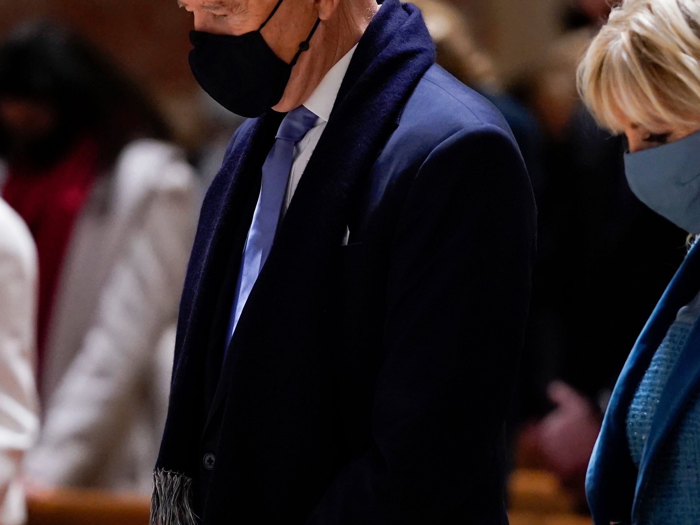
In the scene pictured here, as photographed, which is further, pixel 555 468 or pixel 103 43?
pixel 103 43

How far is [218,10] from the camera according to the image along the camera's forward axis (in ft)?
15.9

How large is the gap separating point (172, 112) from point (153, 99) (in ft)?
2.47

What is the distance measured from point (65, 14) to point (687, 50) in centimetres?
1322

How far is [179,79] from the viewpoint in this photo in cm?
1714

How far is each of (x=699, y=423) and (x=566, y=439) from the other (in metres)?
3.89

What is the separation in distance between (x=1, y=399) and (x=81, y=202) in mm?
2724

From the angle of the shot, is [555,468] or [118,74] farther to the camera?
[118,74]

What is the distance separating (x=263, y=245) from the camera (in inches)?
193

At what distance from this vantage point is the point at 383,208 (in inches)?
184

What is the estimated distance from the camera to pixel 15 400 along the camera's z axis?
7.49 m

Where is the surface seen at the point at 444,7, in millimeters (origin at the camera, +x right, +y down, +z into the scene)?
(203, -549, 9032)

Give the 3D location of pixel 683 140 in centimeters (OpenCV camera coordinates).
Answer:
(36, -13, 452)

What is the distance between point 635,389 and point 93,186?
5.50 m

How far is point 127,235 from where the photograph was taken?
399 inches

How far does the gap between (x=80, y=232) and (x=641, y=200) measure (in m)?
5.54

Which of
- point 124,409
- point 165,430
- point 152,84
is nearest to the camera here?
point 165,430

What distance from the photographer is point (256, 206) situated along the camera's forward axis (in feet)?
16.4

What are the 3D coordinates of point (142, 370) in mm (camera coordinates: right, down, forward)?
(-503, 262, 10136)

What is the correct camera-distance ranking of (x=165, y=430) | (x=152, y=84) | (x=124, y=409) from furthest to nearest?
(x=152, y=84), (x=124, y=409), (x=165, y=430)

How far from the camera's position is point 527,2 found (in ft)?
52.8

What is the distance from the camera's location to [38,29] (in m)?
10.2

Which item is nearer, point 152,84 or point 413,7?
point 413,7
